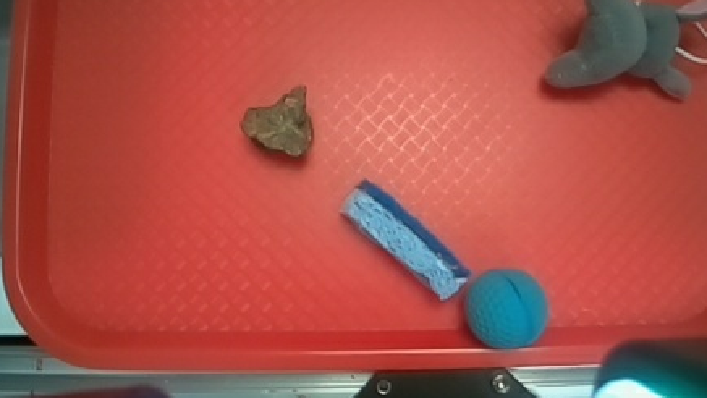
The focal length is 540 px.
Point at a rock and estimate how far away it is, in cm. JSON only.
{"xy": [277, 125], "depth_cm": 25.3}
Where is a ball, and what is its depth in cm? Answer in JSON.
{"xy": [505, 308], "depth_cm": 25.3}
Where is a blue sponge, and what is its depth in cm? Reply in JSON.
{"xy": [402, 238], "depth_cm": 25.5}
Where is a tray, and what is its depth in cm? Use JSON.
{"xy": [154, 308], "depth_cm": 27.6}
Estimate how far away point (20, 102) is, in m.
0.265
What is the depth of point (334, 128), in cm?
28.2
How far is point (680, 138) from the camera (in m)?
0.286
